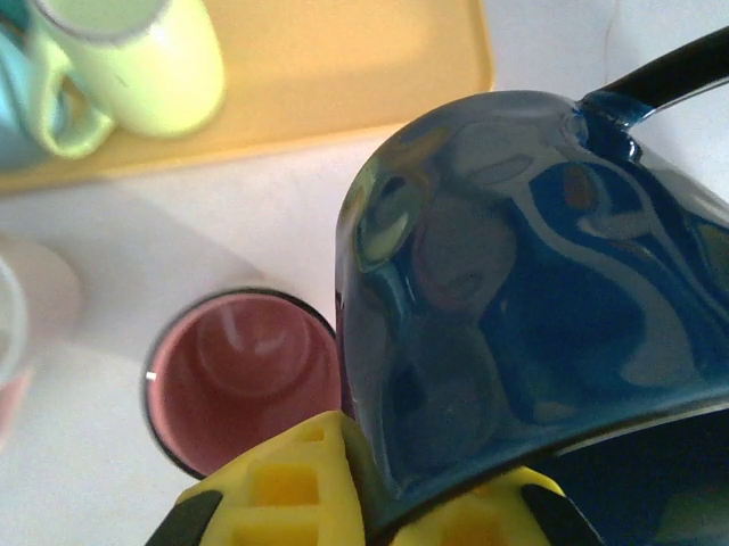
[INFO] farther object (pixel 93,44 | pixel 193,36): Pixel 193,36.
[INFO] pixel 450,56 depth value: 0.326 metres.
[INFO] measured distance pixel 134,127 to pixel 193,36: 0.073 metres.
[INFO] farther one between pixel 149,221 and pixel 568,156: Pixel 149,221.
